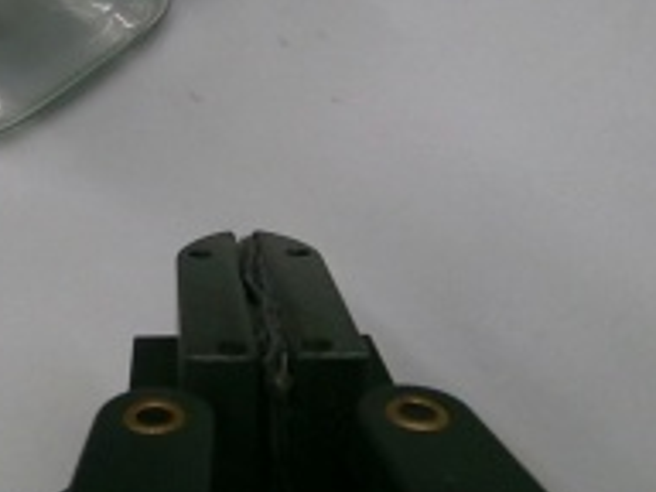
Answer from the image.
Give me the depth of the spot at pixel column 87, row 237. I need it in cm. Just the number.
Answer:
17
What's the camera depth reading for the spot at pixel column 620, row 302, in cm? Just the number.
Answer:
17
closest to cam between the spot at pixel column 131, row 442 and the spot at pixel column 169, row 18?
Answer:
spot at pixel column 131, row 442
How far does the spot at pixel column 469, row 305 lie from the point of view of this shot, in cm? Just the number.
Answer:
17
